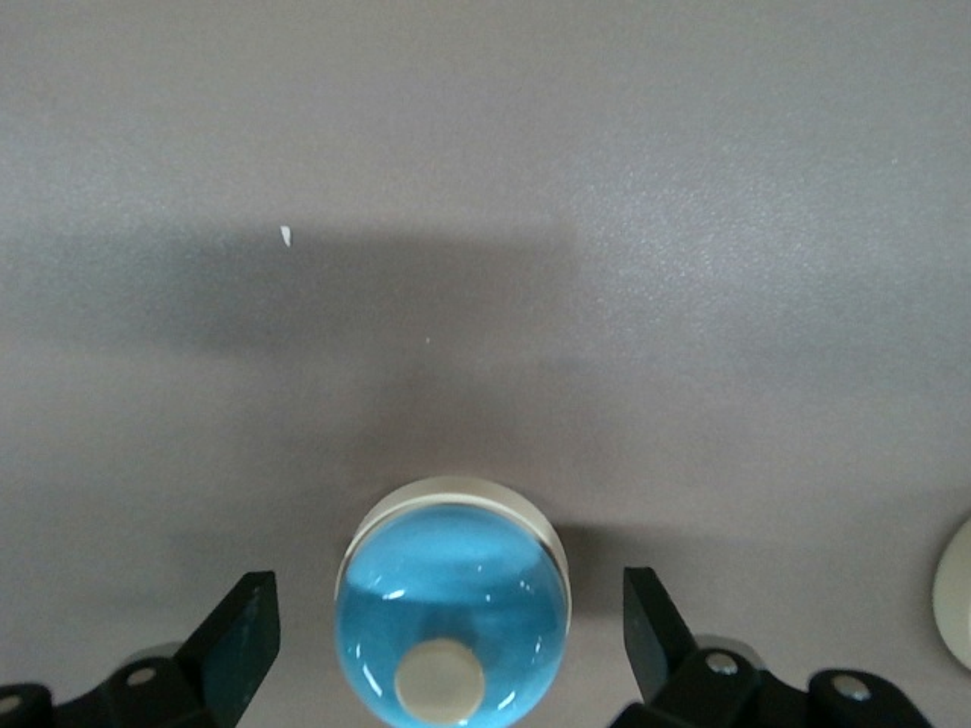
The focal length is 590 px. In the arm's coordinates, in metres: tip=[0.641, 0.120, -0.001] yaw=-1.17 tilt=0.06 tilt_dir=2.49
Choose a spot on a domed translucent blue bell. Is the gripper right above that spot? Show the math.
Domed translucent blue bell: pixel (452, 613)
Where the gripper would land: (450, 580)
Gap right in the picture: about 0.004 m
Gap up in the picture: about 0.009 m, after correcting for the viewing angle (in raw pixels, the point is below the landing spot)
Picture right, in the arm's axes = (cos(yaw), sin(yaw)) = (cos(-1.17), sin(-1.17)) = (0.390, -0.921)
Picture up, in the arm's axes = (-sin(yaw), cos(yaw)) = (0.921, 0.390)
Move = gap right * picture right + gap up * picture up = 0.004 * (0.390, -0.921) + 0.009 * (0.921, 0.390) = (0.010, 0.000) m
Goal = tip + move = (0.641, 0.120) + (0.010, 0.000) = (0.651, 0.120) m
Distance to move = sqrt(0.010^2 + 0.000^2) = 0.010 m
Lined up (within 0.02 m)? 0.010 < 0.02, so yes
